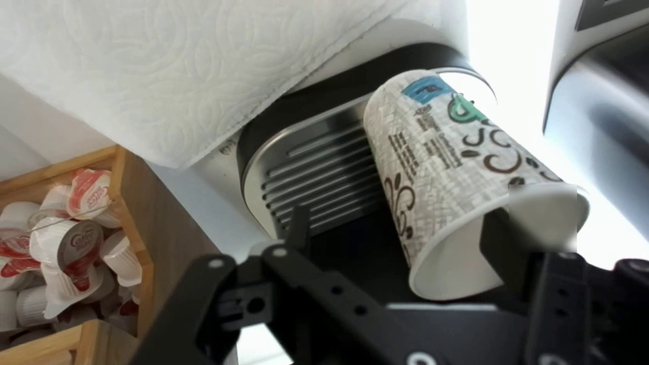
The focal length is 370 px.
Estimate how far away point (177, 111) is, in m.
0.238
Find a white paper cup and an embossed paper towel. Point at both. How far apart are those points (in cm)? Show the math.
White paper cup: pixel (118, 255), depth: about 24.9 cm
Embossed paper towel: pixel (165, 70), depth: about 21.9 cm
Difference across the image: about 12.3 cm
Depth difference = 24.9 - 21.9 = 3.0 cm
Distance = sqrt(difference across the image^2 + depth difference^2) = sqrt(12.3^2 + 3.0^2) = 12.7 cm
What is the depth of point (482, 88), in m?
0.253
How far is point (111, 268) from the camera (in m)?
0.275
